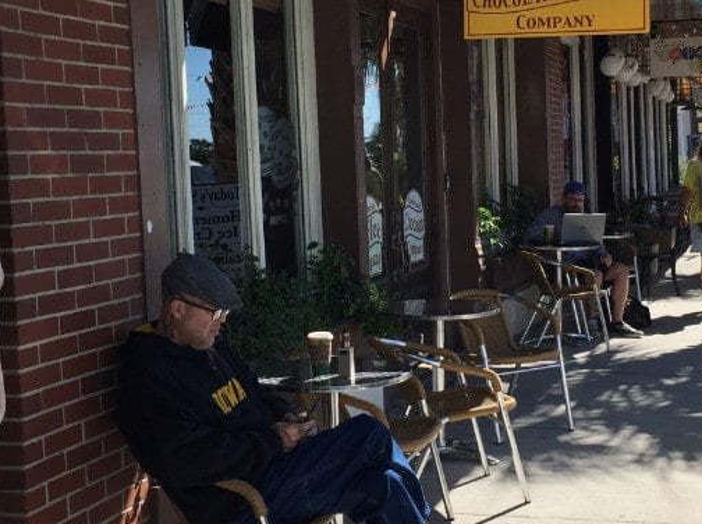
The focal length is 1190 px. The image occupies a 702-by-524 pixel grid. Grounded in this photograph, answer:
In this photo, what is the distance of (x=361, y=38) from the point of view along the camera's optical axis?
785 cm

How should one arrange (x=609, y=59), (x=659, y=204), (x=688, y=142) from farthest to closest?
(x=688, y=142), (x=659, y=204), (x=609, y=59)

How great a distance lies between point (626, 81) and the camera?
1488 centimetres

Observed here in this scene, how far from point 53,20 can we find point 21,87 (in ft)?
0.98

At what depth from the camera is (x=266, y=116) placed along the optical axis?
661 cm

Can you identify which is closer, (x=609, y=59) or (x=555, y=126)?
(x=555, y=126)

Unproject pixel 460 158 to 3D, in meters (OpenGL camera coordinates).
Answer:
(0.88, 0.83, -9.51)

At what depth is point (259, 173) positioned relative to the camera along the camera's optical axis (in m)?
6.33

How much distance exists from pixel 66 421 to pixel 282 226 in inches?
117

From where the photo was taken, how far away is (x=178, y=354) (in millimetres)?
3945

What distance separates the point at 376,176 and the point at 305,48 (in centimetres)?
143

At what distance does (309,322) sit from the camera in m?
5.95

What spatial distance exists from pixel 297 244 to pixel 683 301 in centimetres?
624

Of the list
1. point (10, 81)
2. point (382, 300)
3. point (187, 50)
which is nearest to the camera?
point (10, 81)

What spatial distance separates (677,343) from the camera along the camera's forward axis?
31.0 ft

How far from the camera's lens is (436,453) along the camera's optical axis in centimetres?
524

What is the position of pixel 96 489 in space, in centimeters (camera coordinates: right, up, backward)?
(-84, -76, -404)

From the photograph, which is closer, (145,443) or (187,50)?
(145,443)

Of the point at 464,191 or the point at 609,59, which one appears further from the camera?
the point at 609,59

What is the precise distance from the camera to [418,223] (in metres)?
9.07

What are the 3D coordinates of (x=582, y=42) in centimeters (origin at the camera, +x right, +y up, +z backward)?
(287, 272, -1456)

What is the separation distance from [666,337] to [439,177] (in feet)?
7.80

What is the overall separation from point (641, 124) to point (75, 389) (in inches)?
721
